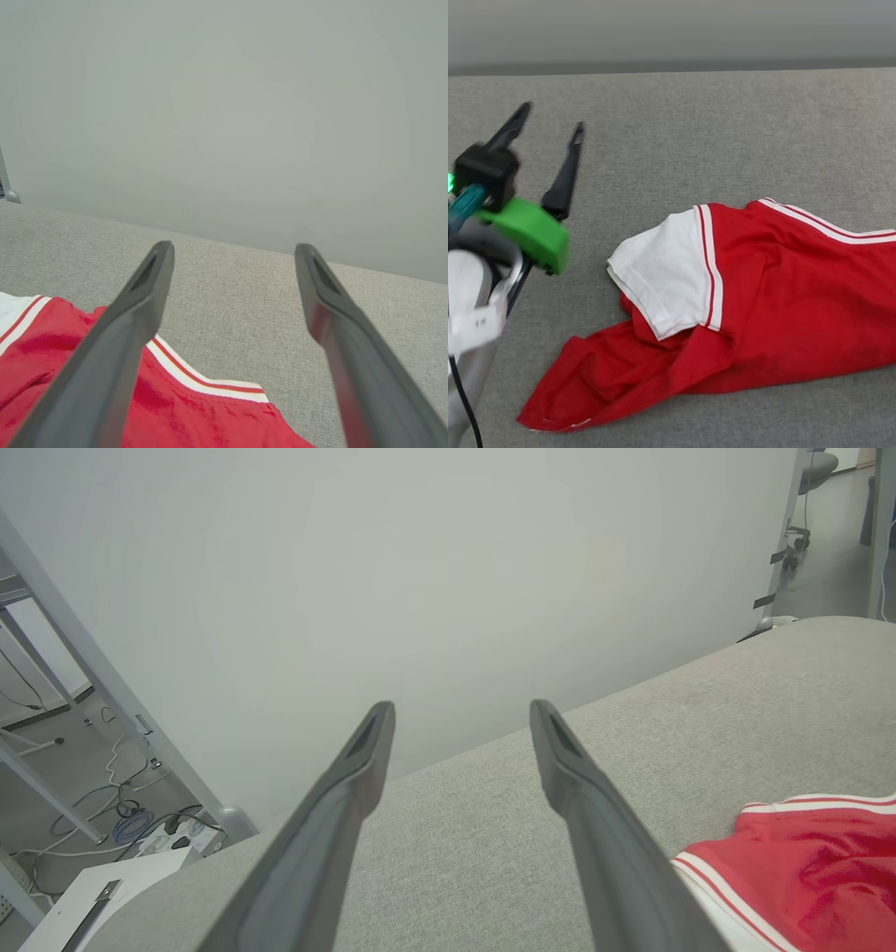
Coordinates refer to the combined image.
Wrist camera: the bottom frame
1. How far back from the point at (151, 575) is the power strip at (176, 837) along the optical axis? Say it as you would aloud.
Four hundred sixty-two millimetres
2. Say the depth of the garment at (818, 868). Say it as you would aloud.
One hundred ninety-six millimetres
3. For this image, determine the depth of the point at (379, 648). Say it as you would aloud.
Five hundred forty-one millimetres
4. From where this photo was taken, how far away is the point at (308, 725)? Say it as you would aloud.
Five hundred seventy millimetres
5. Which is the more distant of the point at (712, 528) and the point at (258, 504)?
The point at (712, 528)
